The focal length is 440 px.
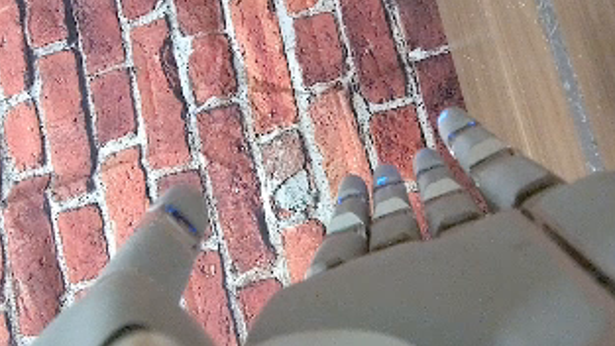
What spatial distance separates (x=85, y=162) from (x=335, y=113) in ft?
1.085

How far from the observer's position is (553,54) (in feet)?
0.821

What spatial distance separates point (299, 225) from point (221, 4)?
0.936ft

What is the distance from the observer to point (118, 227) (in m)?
0.573

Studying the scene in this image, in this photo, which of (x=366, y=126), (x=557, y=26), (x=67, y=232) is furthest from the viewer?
(x=67, y=232)

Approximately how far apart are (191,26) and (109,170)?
201mm

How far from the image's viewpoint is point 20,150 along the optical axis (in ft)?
1.994

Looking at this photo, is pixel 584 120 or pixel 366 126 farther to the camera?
pixel 366 126

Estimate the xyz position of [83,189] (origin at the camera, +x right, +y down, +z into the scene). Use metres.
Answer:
(-0.286, 0.017, 0.582)

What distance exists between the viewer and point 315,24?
54.9 cm

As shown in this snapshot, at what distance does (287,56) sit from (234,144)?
123mm

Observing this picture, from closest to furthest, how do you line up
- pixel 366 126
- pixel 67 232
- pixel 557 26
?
pixel 557 26 → pixel 366 126 → pixel 67 232

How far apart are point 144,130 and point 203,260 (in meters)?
0.171

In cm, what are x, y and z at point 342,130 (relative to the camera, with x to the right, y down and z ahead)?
(4.4, -4.9, 53.1)

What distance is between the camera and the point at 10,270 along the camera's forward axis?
1.929 feet

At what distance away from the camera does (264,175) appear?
545mm

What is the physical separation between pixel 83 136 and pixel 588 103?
57.4 cm

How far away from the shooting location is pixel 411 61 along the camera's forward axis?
52.5cm

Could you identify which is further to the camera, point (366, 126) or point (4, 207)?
point (4, 207)

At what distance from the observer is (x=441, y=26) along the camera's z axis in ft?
1.699

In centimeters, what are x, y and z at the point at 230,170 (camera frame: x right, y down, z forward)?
(-9.4, -0.5, 55.3)

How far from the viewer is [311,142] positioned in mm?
538
